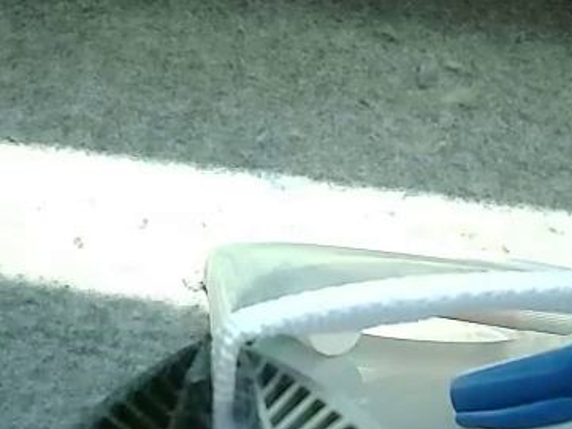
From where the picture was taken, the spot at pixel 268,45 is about 34.1 centimetres away.
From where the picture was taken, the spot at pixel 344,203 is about 31.5 centimetres away.
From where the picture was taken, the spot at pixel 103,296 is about 27.7 centimetres away.
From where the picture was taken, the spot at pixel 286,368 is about 11.8 centimetres away.
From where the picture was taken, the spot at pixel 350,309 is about 12.0 centimetres away.
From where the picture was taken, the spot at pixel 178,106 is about 31.8 centimetres away.
